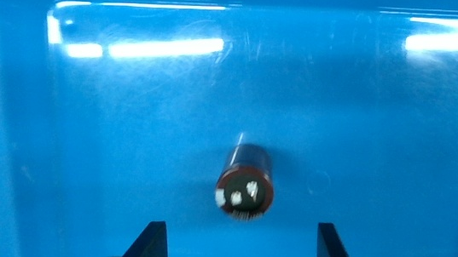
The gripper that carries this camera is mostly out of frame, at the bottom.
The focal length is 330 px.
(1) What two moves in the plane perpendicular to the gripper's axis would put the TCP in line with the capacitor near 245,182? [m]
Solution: right by 0.002 meters / up by 0.032 meters
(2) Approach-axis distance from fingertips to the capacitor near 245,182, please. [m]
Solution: 0.005 meters
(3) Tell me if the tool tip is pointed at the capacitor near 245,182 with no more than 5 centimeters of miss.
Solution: yes
